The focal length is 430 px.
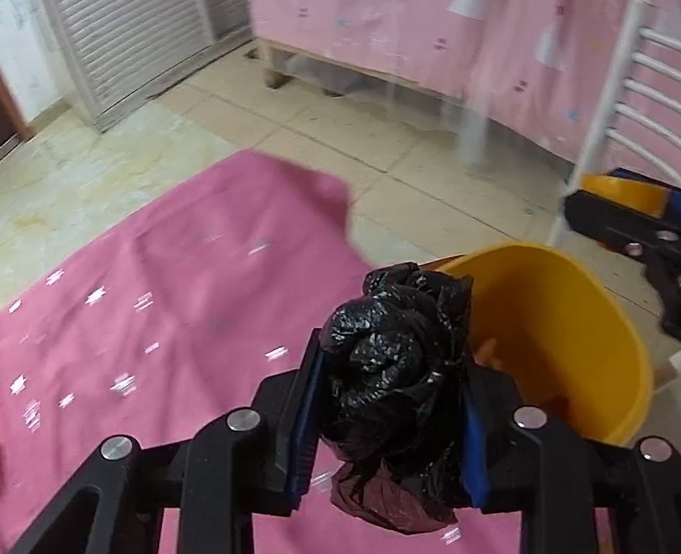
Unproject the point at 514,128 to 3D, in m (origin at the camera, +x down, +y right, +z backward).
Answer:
(-0.421, 0.493, -1.087)

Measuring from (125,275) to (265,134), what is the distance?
1.401m

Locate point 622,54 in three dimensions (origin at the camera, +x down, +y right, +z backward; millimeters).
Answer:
(-250, 321, -358)

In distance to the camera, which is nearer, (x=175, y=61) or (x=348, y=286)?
(x=348, y=286)

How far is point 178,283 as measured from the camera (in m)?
0.267

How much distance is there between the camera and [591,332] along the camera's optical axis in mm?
380

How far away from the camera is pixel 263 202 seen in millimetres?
298

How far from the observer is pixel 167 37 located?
172.0 cm

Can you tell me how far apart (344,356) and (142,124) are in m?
2.015

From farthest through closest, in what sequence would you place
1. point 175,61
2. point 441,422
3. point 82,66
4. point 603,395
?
point 175,61 > point 82,66 > point 603,395 > point 441,422

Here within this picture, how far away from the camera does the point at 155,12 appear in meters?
1.585

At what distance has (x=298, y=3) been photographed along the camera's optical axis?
1.288 metres

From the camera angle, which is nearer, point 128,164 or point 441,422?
point 441,422

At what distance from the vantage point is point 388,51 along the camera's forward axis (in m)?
1.214

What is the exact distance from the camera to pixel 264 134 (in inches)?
61.66

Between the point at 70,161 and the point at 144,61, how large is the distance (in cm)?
59.7

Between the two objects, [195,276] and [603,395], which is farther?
[603,395]

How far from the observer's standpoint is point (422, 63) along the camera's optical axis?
115.5cm

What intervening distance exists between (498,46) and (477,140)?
31.0 centimetres

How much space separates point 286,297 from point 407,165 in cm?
122.0

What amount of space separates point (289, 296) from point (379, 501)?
0.170m

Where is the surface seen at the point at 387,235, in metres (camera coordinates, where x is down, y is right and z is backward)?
(-0.121, 0.137, -1.230)

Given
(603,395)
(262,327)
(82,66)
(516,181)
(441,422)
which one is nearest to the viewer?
(441,422)
